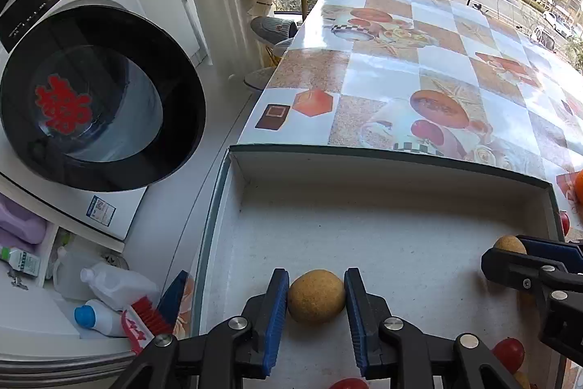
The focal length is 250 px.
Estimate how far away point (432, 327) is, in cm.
11.7
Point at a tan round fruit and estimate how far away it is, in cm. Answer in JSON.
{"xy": [317, 296], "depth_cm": 10.3}
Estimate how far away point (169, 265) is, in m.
0.68
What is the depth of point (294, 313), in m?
0.11
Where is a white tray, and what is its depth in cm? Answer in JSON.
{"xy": [417, 222], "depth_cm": 13.9}
